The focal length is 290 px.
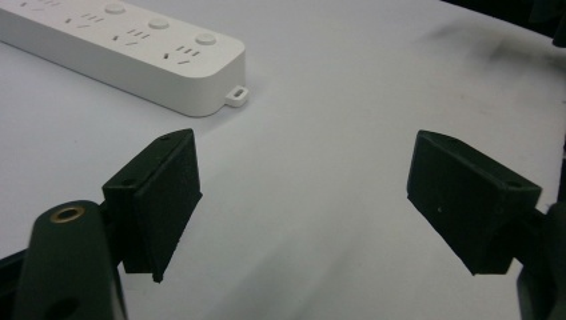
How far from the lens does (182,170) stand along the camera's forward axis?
93mm

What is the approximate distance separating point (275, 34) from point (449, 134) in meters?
0.206

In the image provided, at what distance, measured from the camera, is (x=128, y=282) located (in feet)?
0.402

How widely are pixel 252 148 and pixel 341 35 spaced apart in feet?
0.756

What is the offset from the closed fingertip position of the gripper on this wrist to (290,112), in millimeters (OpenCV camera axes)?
(1, -32, 115)

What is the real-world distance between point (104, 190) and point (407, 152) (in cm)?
19.4

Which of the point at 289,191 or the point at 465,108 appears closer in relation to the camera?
the point at 289,191

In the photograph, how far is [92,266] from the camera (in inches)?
2.12

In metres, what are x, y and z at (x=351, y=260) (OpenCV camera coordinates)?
(0.034, 0.050, 0.143)

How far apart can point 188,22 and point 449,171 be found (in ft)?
1.026

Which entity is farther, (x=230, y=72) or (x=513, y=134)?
(x=513, y=134)

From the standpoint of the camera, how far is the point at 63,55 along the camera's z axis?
0.695 feet

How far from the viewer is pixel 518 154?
22.7 cm

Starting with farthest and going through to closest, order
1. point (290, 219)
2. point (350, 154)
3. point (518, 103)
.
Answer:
1. point (518, 103)
2. point (350, 154)
3. point (290, 219)

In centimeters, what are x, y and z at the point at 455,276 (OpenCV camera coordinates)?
(8.7, 5.9, 14.5)

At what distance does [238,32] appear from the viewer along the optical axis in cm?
31.2

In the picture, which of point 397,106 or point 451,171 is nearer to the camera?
point 451,171

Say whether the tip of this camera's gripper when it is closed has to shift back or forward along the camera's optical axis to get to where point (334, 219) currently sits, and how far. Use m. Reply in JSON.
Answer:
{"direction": "forward", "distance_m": 0.052}

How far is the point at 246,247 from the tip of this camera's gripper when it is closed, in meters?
0.062

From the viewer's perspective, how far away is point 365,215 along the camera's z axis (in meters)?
0.164

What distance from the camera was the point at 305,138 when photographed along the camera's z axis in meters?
0.204

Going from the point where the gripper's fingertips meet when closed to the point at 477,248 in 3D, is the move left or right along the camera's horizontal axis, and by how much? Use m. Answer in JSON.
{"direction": "right", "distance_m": 0.048}

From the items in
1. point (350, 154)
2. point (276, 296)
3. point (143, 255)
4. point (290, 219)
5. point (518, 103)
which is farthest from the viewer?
point (518, 103)

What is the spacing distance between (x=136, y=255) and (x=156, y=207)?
0.013m

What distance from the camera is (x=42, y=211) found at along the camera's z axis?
140 mm

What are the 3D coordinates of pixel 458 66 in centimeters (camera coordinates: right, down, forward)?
(20.2, -10.9, 33.2)

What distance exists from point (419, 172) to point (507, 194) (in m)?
0.031
